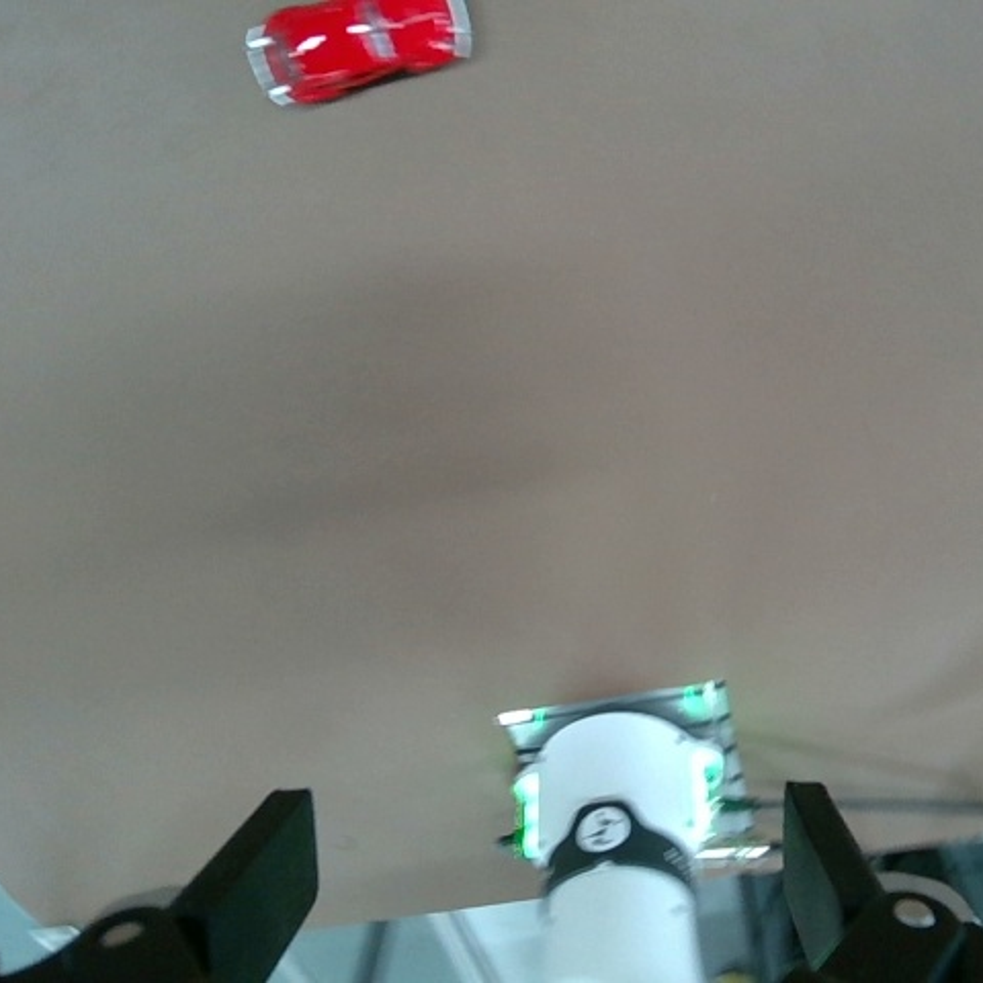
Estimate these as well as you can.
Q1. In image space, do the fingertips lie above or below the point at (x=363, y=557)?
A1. below

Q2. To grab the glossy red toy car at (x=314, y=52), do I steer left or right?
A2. left

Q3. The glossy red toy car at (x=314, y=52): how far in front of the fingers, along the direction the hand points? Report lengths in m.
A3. 0.286m

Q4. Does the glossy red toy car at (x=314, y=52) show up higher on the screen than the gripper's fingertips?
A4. yes

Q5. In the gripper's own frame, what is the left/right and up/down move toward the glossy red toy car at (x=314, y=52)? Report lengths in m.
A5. left: 0.147m / up: 0.280m

